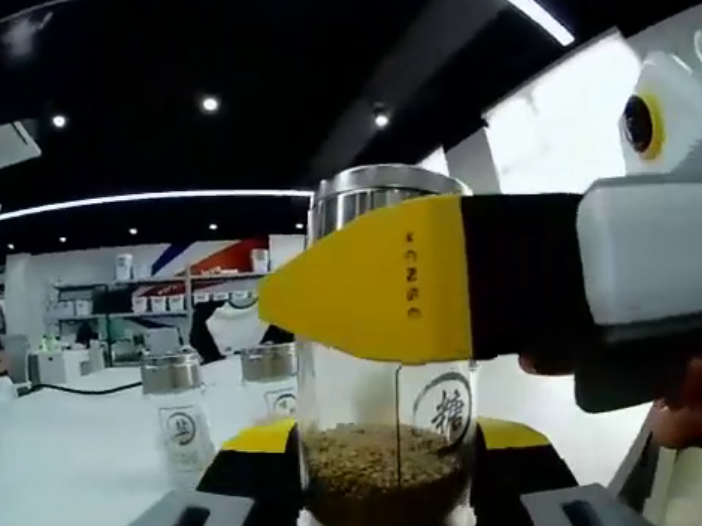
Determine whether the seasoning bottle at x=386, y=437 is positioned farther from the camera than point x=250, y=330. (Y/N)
N.
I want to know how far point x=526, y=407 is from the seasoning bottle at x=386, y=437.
It's about 0.22 metres.
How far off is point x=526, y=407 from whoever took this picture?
I'd say 0.22 metres.
